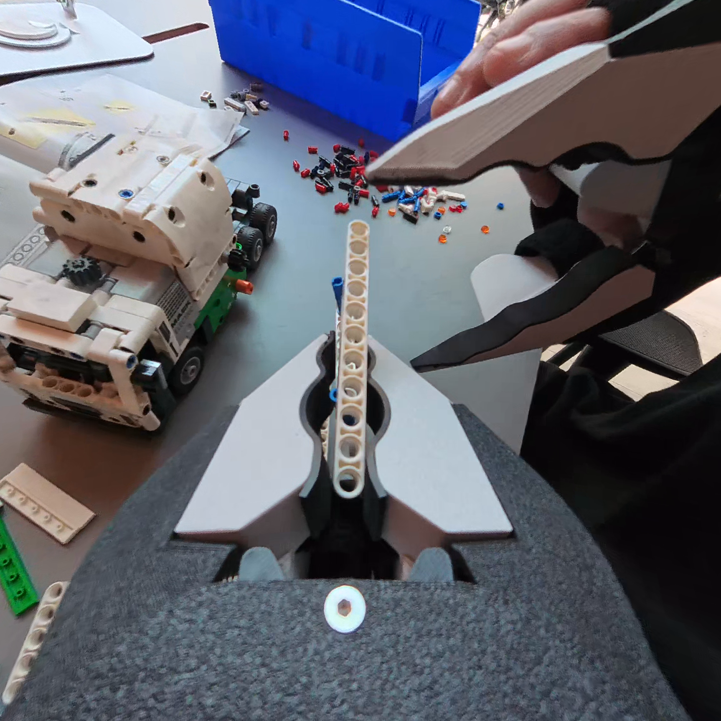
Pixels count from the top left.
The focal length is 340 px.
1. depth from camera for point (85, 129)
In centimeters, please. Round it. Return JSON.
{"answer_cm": 30}
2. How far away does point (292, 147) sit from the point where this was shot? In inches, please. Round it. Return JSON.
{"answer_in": 15}
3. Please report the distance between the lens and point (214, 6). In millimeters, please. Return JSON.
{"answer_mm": 415}
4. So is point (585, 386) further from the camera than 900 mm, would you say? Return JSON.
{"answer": false}
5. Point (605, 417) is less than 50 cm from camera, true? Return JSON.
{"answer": true}
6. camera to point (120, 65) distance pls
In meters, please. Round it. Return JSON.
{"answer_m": 0.41}
